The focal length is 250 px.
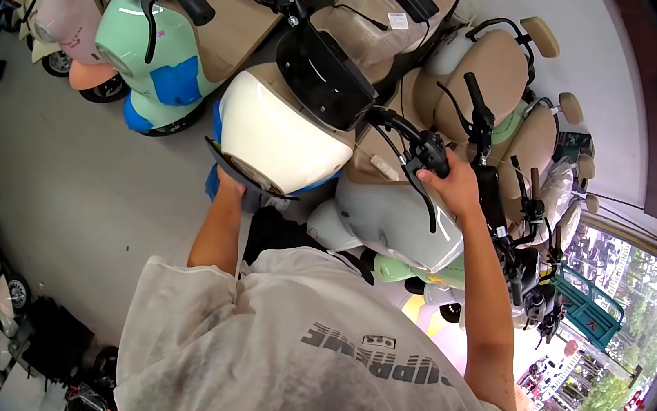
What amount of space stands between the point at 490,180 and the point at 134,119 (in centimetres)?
126.7

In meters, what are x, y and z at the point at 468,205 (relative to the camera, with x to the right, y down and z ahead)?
(0.252, -0.002, 0.402)

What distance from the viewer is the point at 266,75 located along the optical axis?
0.445m

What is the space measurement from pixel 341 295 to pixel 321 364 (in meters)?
0.164

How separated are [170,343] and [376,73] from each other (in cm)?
105.7

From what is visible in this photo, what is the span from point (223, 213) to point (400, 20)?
0.779m

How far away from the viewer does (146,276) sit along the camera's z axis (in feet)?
0.864

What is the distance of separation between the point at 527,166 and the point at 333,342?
113.5cm

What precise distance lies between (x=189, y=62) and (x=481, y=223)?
0.770 m

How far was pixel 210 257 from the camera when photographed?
1.245 feet

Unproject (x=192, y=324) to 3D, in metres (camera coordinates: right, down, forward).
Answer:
(-0.149, 0.131, 0.225)

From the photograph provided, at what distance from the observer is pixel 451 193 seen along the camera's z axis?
41.5cm

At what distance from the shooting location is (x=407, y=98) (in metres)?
1.075

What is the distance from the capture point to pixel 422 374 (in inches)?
9.07

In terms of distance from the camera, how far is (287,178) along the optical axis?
563 millimetres

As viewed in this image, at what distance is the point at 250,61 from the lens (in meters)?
1.012

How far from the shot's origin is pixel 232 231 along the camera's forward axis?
1.547ft

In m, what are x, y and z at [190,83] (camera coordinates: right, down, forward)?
(-0.400, -0.363, 0.595)
